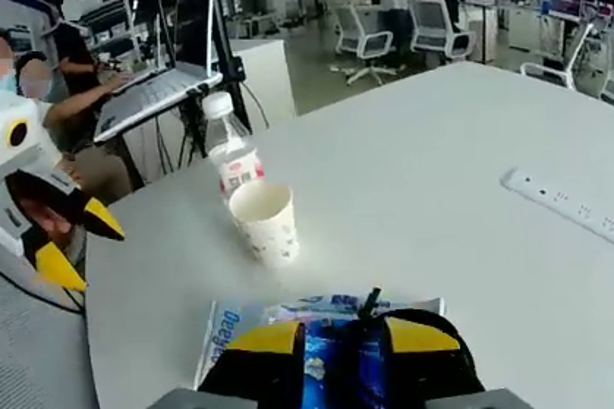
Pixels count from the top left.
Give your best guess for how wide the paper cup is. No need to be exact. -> about 2 inches
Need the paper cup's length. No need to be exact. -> about 4 inches
